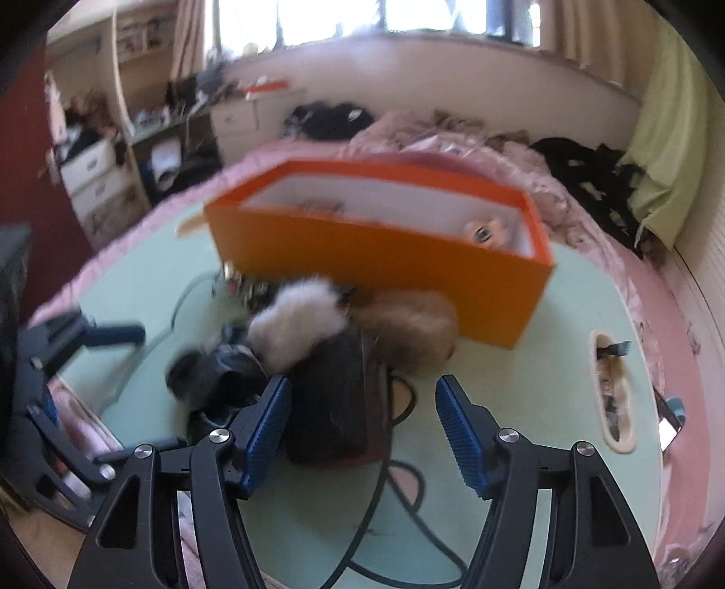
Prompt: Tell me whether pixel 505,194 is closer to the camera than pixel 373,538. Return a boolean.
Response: false

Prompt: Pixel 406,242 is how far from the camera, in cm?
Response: 13.2

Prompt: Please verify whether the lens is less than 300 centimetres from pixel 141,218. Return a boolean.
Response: true

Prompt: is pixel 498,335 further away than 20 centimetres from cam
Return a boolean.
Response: false

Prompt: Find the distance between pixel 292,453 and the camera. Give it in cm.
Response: 10.2

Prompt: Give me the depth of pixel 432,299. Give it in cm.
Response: 13.6

